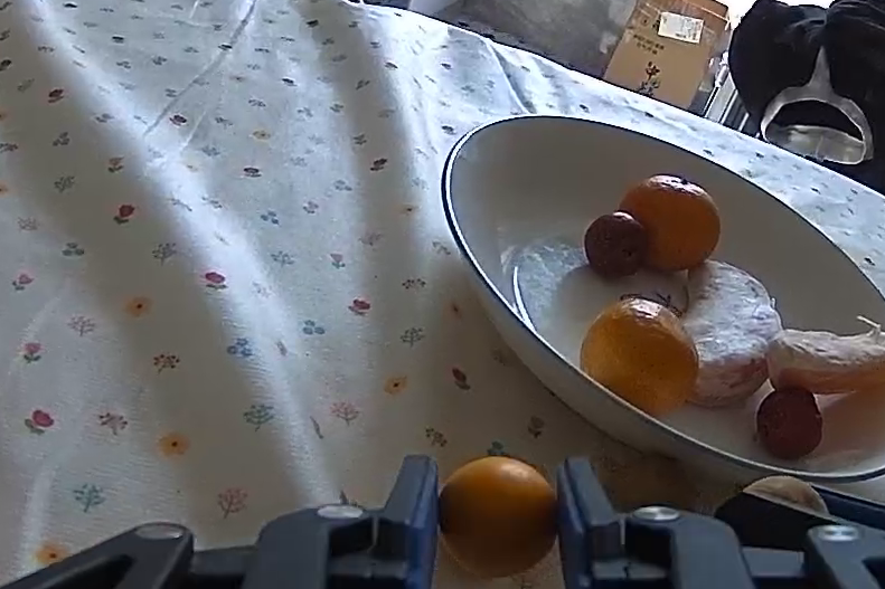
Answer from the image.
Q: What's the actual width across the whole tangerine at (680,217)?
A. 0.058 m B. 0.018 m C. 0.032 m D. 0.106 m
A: C.
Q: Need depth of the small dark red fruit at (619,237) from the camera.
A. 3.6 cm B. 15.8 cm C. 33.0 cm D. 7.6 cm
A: C.
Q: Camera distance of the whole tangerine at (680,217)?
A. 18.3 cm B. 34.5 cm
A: B.
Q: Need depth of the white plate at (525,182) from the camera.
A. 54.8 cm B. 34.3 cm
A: B.
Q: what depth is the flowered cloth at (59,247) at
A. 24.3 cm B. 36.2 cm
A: A.
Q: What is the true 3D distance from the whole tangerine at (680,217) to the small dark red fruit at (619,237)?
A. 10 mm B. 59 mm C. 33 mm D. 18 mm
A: C.
